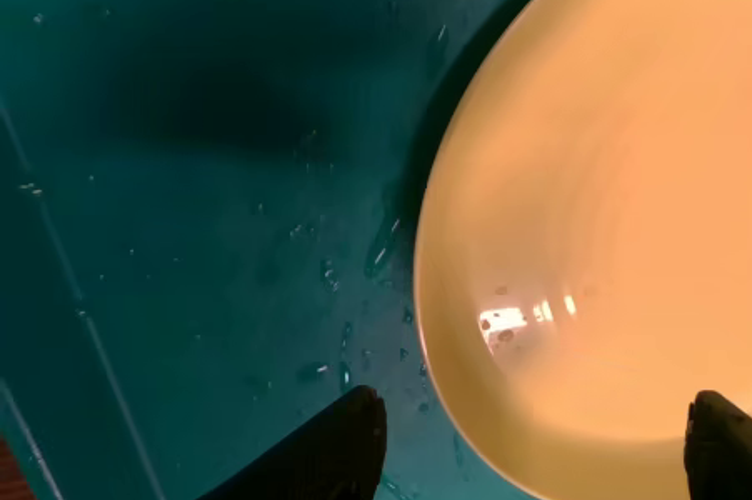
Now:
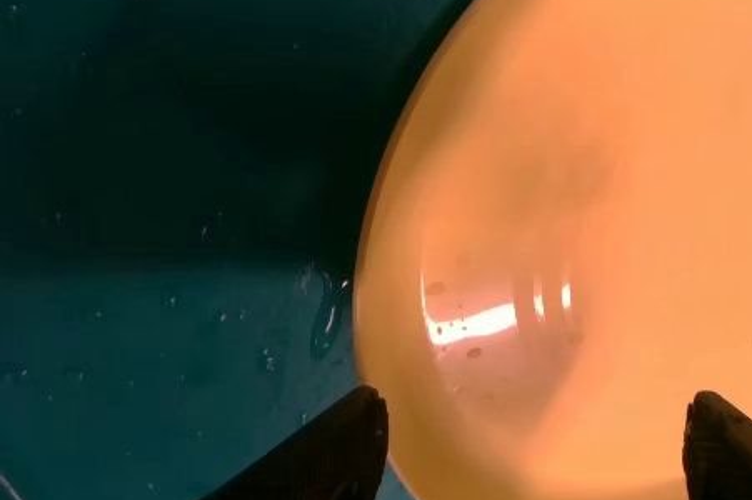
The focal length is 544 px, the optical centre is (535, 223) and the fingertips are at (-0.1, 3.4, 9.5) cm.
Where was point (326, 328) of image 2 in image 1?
[376, 259]
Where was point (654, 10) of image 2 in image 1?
[688, 13]
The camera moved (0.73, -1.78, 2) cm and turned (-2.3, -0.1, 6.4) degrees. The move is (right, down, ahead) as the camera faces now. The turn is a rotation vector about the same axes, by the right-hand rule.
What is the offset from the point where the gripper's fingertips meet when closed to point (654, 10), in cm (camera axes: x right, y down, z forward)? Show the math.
In image 1: (688, 13)
Lens distortion: small
Corrected for the turn = (688, 13) rotated by (2.3, 0.1, -6.4) degrees = (666, -29)
Shift in y = -29 − 10 = -39 px
Pixels from centre = -29 − 223 = -252 px
Depth = (focal length × move down − pixels from centre × move ahead) ÷ shift = (544 × (-1.78) − (-252) × 2) ÷ (-39) = (-968.32 − (-504)) ÷ (-39) = -464.32 ÷ (-39) = 11.9 cm
Right of the camera = (x − centre x) × depth ÷ focal length = (654 − 535) × 11.9 ÷ 544 = 2.6 cm
Down from the camera = (y − centre y) × depth ÷ focal length = (10 − 223) × 11.9 ÷ 544 = -4.7 cm
Offset = (right, down, depth) − fingertips = (2.6, -4.7, 11.9) − (-0.1, 3.4, 9.5) = (2.7, -8.1, 2.4) cm
Would the fingertips close on that exact spot? no
